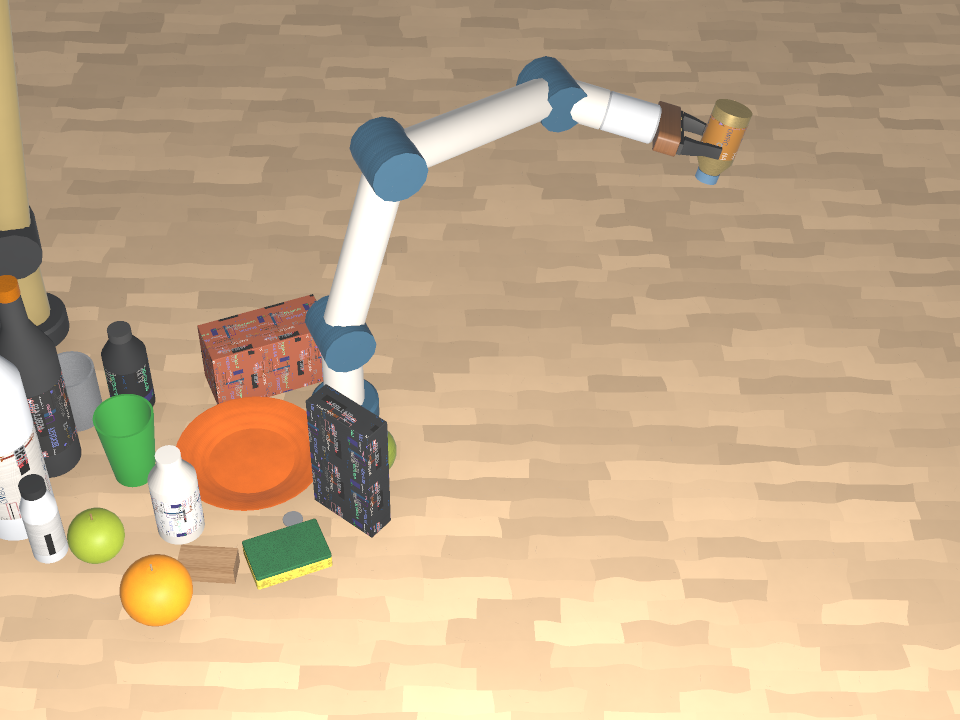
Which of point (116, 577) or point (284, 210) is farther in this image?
point (284, 210)

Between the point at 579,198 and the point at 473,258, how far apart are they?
215mm

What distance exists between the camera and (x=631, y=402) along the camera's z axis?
2.071m

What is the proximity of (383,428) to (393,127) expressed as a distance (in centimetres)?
34.7

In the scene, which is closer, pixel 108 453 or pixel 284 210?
pixel 108 453

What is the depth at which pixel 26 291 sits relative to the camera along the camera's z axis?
6.745 ft

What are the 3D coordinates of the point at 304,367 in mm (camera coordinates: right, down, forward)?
(-234, 10, 2054)

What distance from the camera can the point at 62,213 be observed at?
232.3 cm

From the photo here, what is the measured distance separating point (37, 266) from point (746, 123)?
3.073ft

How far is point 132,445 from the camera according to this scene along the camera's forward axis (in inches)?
74.26

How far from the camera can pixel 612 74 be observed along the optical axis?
260.0 centimetres

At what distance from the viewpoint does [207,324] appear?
6.639ft

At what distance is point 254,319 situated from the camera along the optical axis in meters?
2.032

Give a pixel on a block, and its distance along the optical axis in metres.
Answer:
(210, 563), 1.838 metres

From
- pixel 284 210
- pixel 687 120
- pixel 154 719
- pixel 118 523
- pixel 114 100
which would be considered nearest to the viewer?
pixel 154 719

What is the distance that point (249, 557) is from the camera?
72.77 inches

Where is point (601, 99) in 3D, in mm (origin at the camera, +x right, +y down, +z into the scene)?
(155, -332, 1963)

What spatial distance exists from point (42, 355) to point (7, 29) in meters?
0.383
